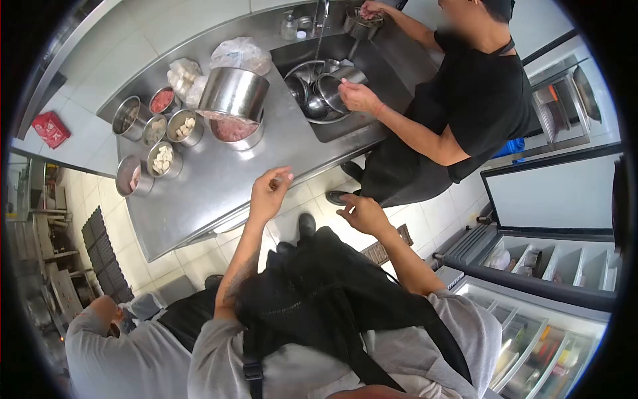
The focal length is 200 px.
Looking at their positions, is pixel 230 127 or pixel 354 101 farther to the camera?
pixel 230 127

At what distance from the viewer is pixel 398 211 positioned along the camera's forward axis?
1.559 m

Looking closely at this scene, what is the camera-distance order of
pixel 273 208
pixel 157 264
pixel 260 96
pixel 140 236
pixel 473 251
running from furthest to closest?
pixel 157 264, pixel 473 251, pixel 140 236, pixel 260 96, pixel 273 208

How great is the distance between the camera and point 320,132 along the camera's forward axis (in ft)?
3.211

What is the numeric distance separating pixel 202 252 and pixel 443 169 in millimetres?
1609

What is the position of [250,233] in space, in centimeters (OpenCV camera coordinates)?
(-13.9, 5.5, 40.2)

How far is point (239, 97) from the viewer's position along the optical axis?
1.401 feet

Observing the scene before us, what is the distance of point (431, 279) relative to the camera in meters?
0.388

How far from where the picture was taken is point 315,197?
149.4 cm

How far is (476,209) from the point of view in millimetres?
1773

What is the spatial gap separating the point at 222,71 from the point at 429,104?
1.761 feet

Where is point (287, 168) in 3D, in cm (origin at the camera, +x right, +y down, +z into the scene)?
(-7.0, -8.5, 45.3)

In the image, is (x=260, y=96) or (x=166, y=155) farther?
(x=166, y=155)

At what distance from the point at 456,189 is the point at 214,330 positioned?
2.120 metres

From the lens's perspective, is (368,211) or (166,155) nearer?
(368,211)

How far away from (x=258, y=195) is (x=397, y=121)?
1.292ft

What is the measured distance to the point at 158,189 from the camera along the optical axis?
24.60 inches

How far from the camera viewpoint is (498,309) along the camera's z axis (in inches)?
32.74

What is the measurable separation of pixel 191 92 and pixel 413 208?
168.8cm

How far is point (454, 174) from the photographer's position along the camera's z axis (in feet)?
1.765

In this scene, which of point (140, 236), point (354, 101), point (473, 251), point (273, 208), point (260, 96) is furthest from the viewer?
point (473, 251)

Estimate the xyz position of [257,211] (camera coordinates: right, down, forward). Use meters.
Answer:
(-0.122, 0.009, 0.402)

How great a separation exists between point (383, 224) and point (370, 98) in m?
0.345
